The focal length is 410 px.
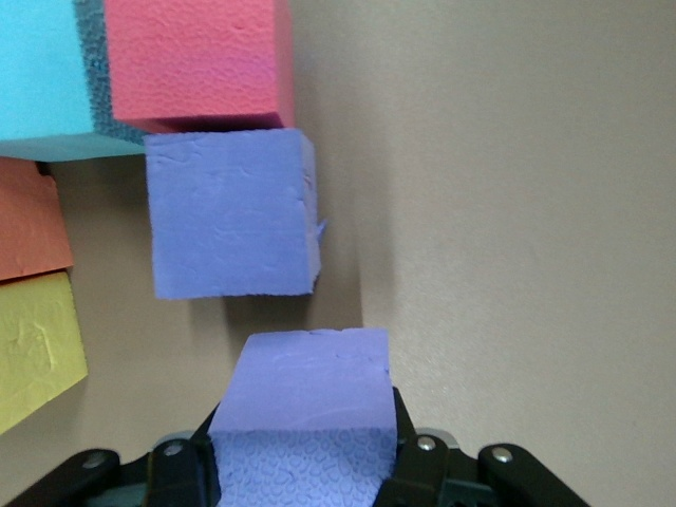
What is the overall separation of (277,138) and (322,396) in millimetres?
87

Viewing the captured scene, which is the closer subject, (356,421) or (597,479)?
(356,421)

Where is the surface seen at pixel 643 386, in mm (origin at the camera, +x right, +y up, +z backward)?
(163, -70, -217)

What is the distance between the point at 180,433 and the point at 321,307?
3.93 inches

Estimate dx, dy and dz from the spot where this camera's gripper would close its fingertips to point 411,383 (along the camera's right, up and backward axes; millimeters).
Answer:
(49, -9, -54)

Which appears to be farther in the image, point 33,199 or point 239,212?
point 33,199

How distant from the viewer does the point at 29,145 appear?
0.156 metres

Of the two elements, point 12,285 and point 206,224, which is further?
point 12,285

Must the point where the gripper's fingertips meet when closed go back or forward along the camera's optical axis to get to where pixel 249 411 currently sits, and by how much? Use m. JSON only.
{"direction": "back", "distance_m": 0.044}

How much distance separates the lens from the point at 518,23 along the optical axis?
0.195 metres

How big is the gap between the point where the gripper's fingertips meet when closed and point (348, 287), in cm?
6.6

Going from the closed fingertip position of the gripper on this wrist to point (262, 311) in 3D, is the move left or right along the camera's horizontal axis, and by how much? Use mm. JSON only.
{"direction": "left", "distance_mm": 30}

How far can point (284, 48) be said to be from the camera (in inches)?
6.64

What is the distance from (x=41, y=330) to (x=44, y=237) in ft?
0.143

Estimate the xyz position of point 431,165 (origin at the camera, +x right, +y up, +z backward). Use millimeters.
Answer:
(45, 45, -204)

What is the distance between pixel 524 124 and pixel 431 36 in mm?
62

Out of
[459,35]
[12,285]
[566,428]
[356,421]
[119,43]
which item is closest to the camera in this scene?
[356,421]

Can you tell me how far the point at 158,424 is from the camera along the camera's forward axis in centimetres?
22.2

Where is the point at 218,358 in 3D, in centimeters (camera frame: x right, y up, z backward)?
(-6.5, -5.5, -21.7)

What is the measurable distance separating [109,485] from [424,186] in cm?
17.1

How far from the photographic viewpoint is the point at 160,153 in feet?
0.471

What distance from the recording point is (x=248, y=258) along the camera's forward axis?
14.7 cm

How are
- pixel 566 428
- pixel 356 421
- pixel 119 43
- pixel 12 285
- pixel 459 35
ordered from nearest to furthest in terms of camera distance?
pixel 356 421
pixel 119 43
pixel 12 285
pixel 459 35
pixel 566 428

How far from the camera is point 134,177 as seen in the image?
0.205m

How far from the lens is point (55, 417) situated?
0.222 metres

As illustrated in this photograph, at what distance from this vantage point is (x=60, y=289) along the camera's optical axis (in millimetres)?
202

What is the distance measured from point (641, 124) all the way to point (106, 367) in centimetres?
30.2
